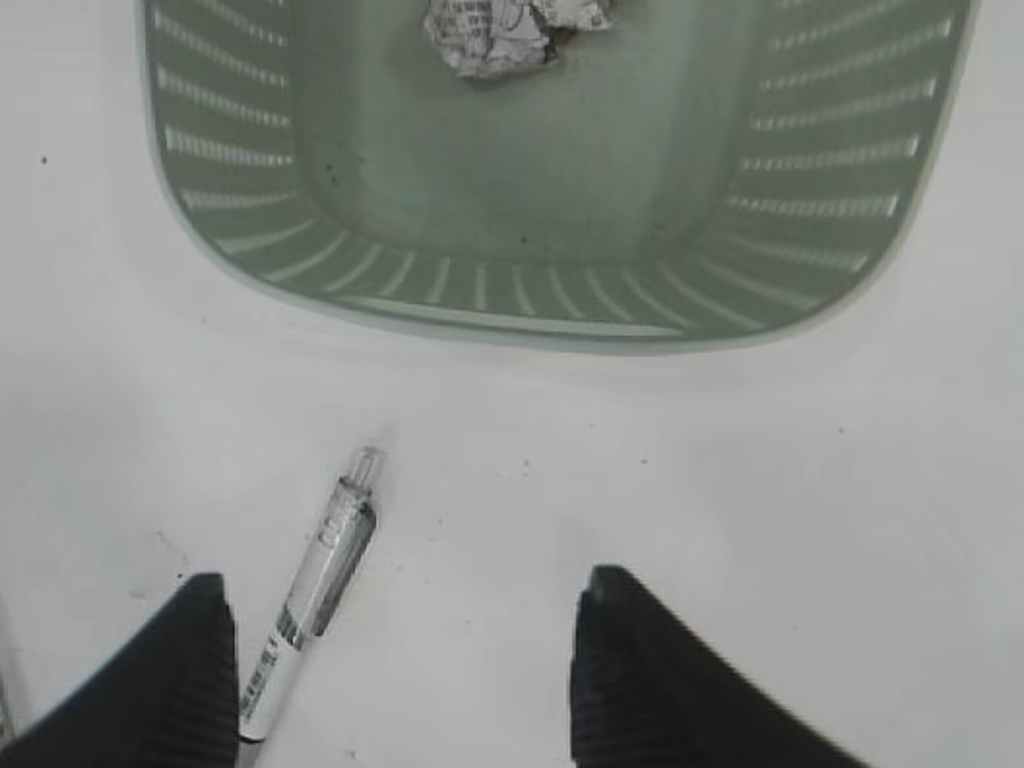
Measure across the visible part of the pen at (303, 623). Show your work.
True size ≈ 1.5 cm
Edges: (279, 612), (323, 633)
Apparent size = √((323 − 279)² + (633 − 612)²) = 49 px
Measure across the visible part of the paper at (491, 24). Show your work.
True size ≈ 4.7 cm
Edges: (425, 24), (611, 24)
Apparent size = 611 − 425 = 186 px
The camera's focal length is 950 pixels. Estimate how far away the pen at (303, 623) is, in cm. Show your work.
Distance = focal length × true size ÷ apparent size = 950 × 1.5 ÷ 49 = 29.1 cm
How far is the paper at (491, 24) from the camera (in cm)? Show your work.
Distance = focal length × true size ÷ apparent size = 950 × 4.7 ÷ 186 = 24.0 cm
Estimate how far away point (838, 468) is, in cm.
27.6
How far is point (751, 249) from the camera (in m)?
0.229
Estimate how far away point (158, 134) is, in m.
0.182
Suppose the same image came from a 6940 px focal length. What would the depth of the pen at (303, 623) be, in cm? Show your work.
Distance = focal length × true size ÷ apparent size = 6940 × 1.5 ÷ 49 = 212.4 cm
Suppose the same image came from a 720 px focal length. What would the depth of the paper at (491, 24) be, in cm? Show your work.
Distance = focal length × true size ÷ apparent size = 720 × 4.7 ÷ 186 = 18.2 cm
